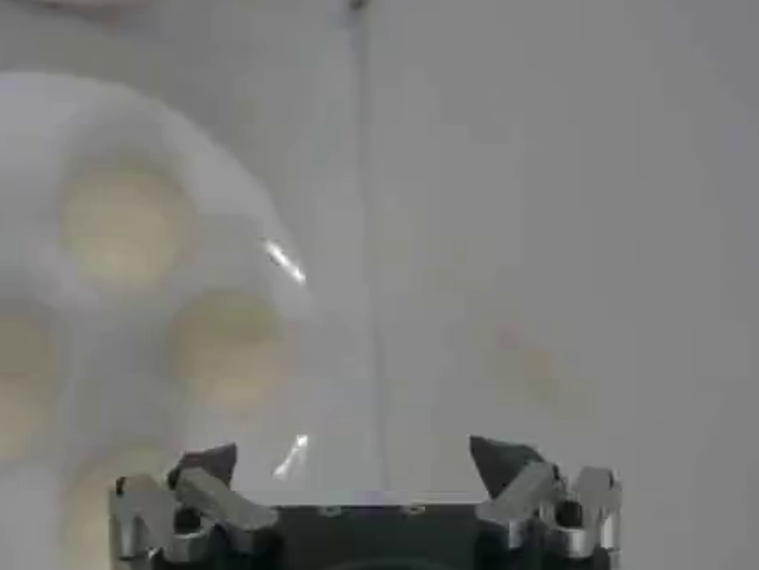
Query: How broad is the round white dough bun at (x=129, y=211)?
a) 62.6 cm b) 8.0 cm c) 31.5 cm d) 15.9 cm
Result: b) 8.0 cm
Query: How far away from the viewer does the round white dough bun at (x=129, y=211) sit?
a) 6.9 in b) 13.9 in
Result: b) 13.9 in
